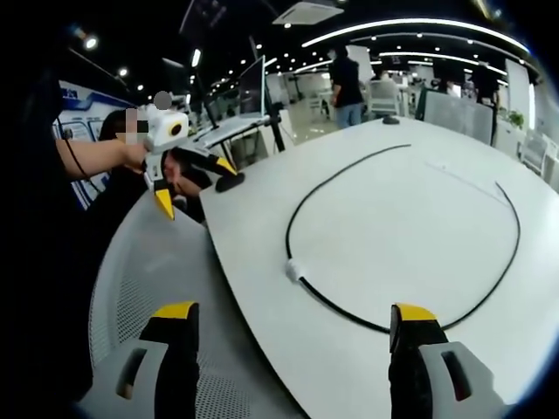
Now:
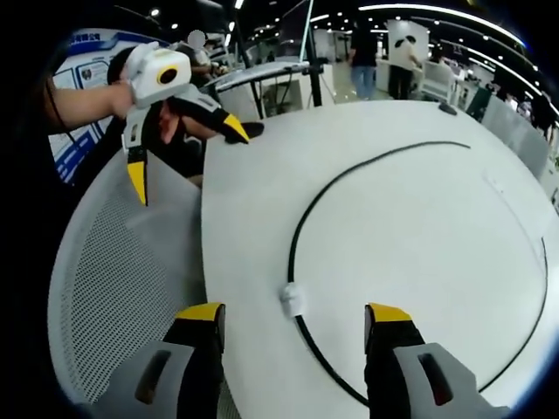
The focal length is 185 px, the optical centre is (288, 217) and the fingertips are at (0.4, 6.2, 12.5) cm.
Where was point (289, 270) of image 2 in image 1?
[287, 252]
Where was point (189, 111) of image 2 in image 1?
[189, 158]
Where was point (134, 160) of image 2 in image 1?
[160, 188]
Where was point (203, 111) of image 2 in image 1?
[200, 157]
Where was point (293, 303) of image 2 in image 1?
[295, 271]
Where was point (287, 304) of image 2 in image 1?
[292, 273]
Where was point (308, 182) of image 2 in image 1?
[287, 202]
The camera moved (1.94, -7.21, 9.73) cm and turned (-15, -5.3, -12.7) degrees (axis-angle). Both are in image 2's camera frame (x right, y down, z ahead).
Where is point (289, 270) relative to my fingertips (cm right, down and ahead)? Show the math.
Same point in image 1: (287, 252)
Lens distortion: small
With the camera's turn undone = (287, 252) rotated by (15, 5.3, 12.7) degrees = (302, 204)
Parallax in y = 204 − 270 = -66 px
Pixels from centre = 204 − 217 = -13 px
Depth = (focal length × move down − pixels from centre × move ahead) ÷ parallax = (185 × (-7.21) − (-13) × 9.73) ÷ (-66) = (-1333.85 − (-126.49)) ÷ (-66) = -1207.36 ÷ (-66) = 18.3 cm
Right of the camera ≈ 0.1 cm
Down from the camera ≈ 5.4 cm
From the fingertips = (right, down, depth) − fingertips = (0.1, 5.4, 18.3) − (0.4, 6.2, 12.5) = (-0.3, -0.8, 5.8) cm
Between the fingers? no
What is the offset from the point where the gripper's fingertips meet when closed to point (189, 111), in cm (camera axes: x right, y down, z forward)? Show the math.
Same point in image 1: (189, 158)
Lens distortion: too large to triangulate
Depth by eye ≈ 20.2 cm
Right of the camera ≈ -13.8 cm
Down from the camera ≈ -14.9 cm
From the fingertips = (right, down, depth) − fingertips = (-13.8, -14.9, 20.2) − (0.4, 6.2, 12.5) = (-14.2, -21.1, 7.7) cm
Between the fingers? no
